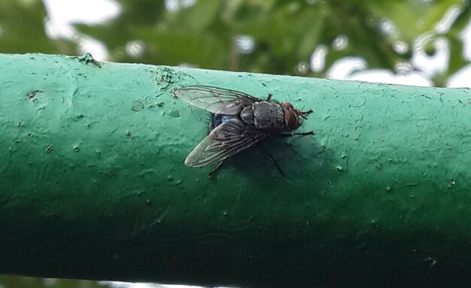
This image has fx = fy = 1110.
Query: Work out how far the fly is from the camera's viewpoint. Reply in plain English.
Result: Approximately 11.2 centimeters.
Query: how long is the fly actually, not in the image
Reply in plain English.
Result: Approximately 1.3 centimeters.
